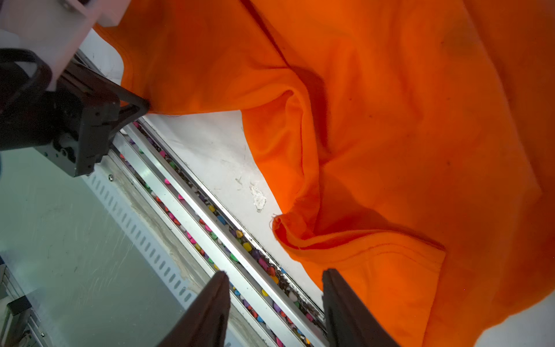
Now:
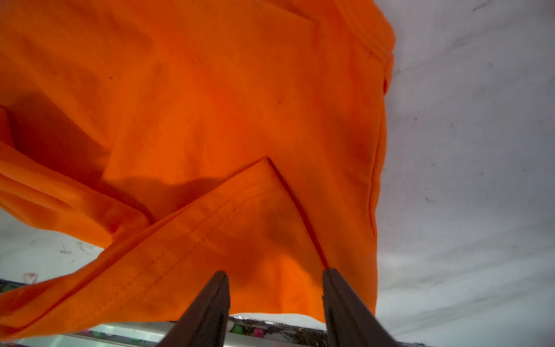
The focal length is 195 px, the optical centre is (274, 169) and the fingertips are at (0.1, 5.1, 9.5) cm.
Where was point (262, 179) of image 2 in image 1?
[428, 256]
